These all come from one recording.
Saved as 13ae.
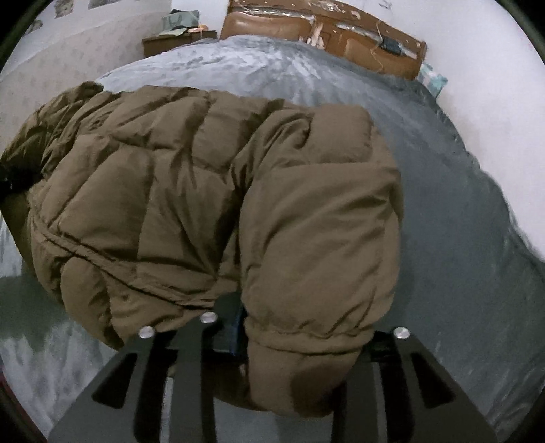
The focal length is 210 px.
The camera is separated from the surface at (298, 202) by 88 millimetres.
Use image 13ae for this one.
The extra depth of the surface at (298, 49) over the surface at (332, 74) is 228 millimetres.
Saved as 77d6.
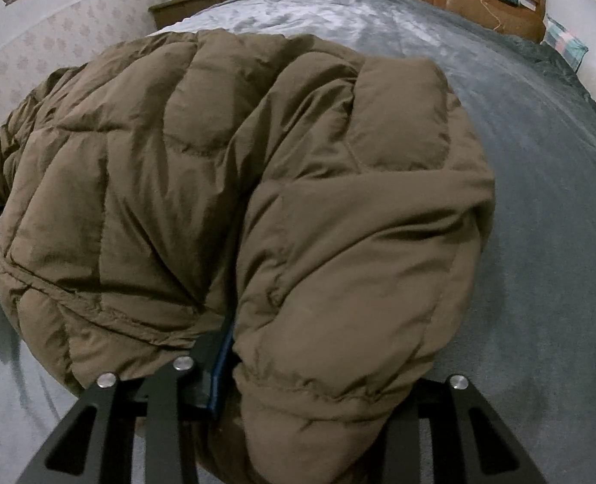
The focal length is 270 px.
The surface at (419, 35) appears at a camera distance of 515 millimetres.
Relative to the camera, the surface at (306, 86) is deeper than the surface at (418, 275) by 52 millimetres.
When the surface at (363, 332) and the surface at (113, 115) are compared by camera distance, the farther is the surface at (113, 115).
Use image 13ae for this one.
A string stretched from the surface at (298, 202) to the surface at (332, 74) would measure 1087 millimetres.
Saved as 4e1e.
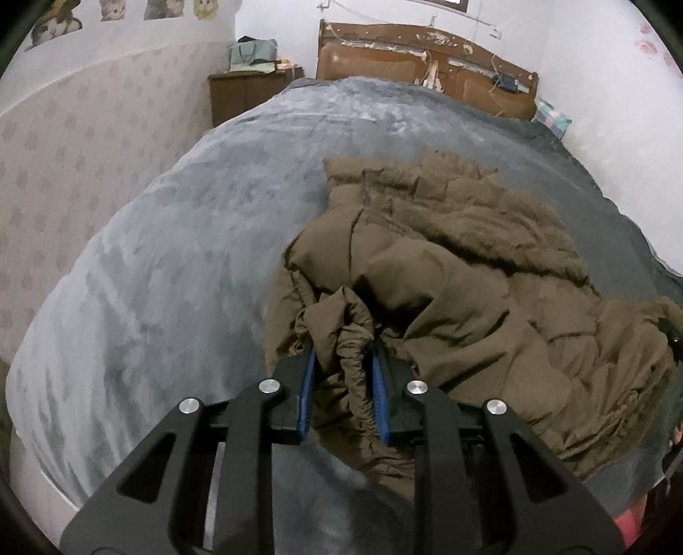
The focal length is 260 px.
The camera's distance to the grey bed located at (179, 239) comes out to 279 millimetres.
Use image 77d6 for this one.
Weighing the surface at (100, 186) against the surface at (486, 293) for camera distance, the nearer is the surface at (100, 186).
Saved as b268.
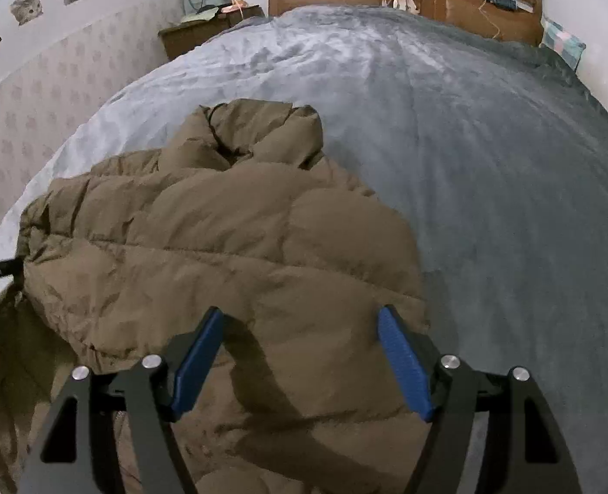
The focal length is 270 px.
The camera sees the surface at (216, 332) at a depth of 108 millimetres.
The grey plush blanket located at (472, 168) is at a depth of 298 millimetres.
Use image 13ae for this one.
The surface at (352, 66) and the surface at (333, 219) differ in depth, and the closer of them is the surface at (333, 219).
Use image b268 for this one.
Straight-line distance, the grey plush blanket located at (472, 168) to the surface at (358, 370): 314 millimetres.
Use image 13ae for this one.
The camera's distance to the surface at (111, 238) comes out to 109 millimetres.
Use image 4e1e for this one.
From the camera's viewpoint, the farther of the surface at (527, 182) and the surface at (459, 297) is the surface at (527, 182).
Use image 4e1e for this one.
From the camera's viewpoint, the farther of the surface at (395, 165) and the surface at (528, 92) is the surface at (528, 92).
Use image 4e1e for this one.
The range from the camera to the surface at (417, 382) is 78 millimetres.
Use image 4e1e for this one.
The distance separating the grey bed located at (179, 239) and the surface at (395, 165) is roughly 311 millimetres.
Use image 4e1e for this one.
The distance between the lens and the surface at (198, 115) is 1270 millimetres.
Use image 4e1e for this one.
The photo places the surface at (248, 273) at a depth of 256 millimetres.
